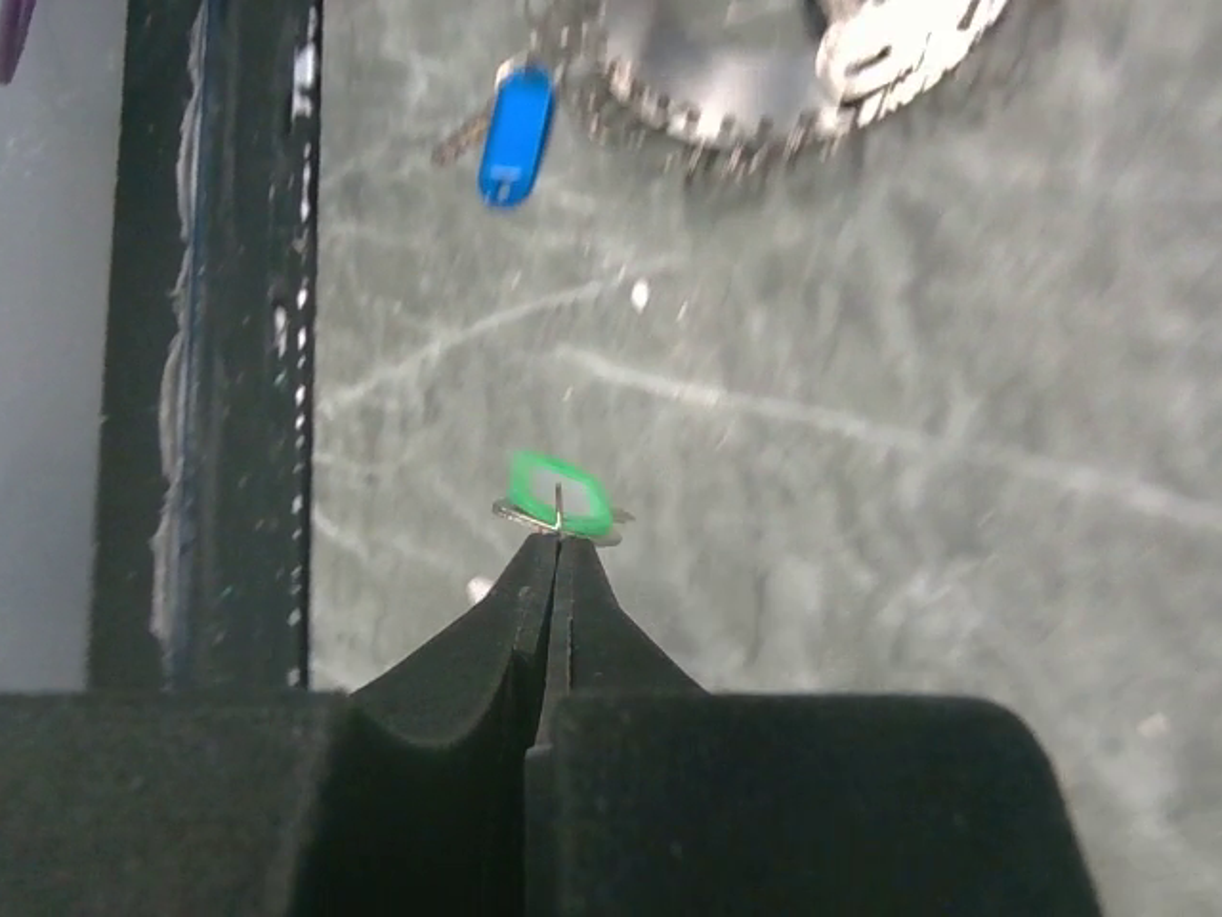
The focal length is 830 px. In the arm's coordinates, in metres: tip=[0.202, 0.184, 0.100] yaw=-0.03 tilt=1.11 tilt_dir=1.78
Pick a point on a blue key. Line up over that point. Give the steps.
Blue key: pixel (526, 100)
Going straight down, the gripper lands at: (716, 576)
Error right in the image ≈ -0.059 m
Error up in the image ≈ 0.161 m
Image right, in the arm's axes = (cos(yaw), sin(yaw)) = (cos(-0.03), sin(-0.03)) = (1.000, -0.030)
Image up, in the arm's axes = (-sin(yaw), cos(yaw)) = (0.030, 1.000)
Move = error right × image right + error up × image up = -0.059 × (1.000, -0.030) + 0.161 × (0.030, 1.000) = (-0.054, 0.163) m
Goal = tip + move = (0.202, 0.184) + (-0.054, 0.163) = (0.148, 0.347) m
Length of the move = √((-0.054)² + 0.163²) = 0.172 m
Already lined up (within 0.02 m)? 0.172 ≥ 0.02, so no
